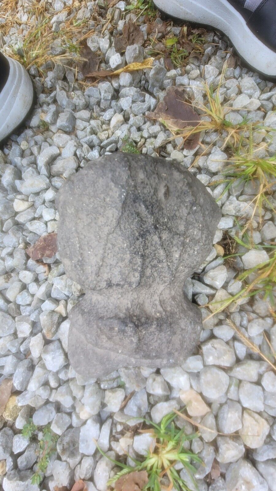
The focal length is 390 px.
Which would be longer on a tape measure, the large gray stone @ (x=133, y=261) or the green weed sprout @ (x=42, y=449)?
the large gray stone

Does the white gravel stone @ (x=253, y=429) measure wider than 6 cm across? Yes or no?
no

What's the 3D distance the large gray stone @ (x=133, y=261) to the green weed sprout @ (x=42, y=449)?
19.9 cm

